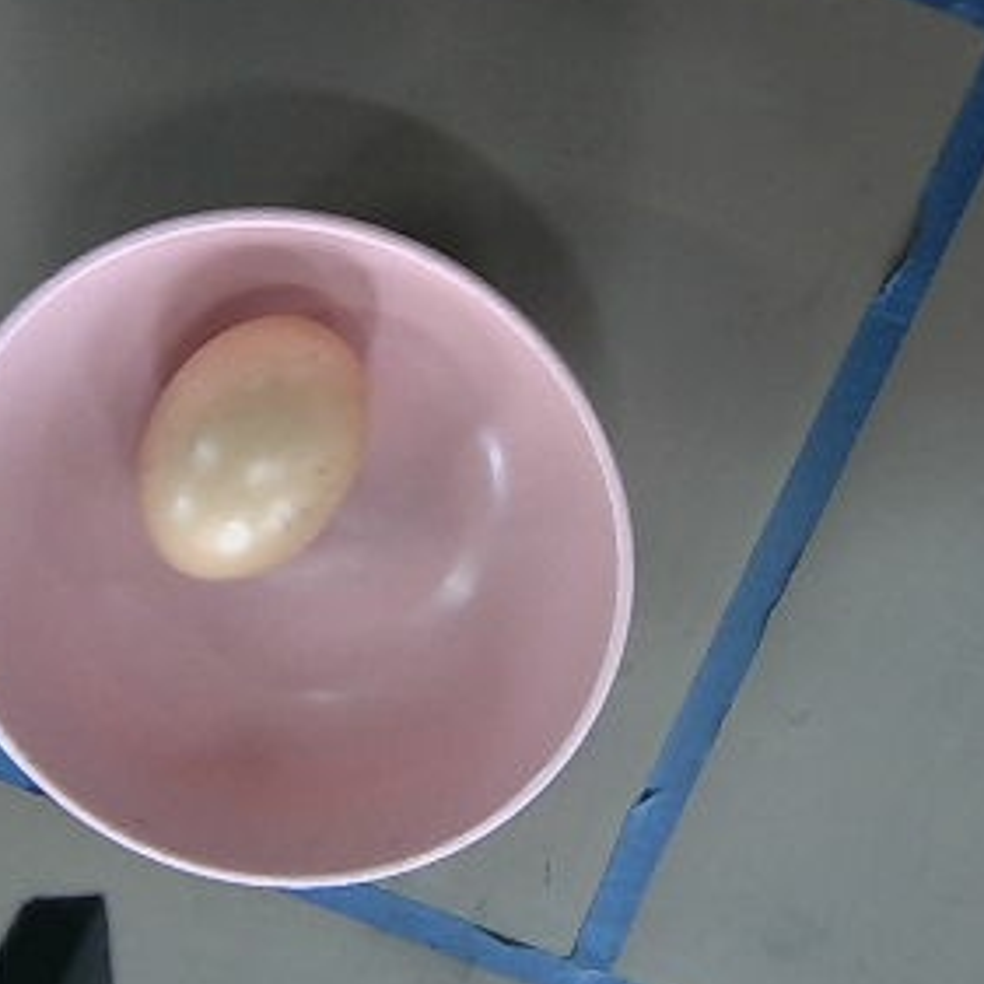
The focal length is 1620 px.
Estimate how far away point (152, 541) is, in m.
0.35
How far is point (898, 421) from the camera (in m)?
0.34
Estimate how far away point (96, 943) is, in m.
0.14
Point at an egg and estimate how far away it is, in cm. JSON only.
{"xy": [253, 446], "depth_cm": 32.2}
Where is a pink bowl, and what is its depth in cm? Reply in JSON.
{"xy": [337, 716], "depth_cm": 34.8}
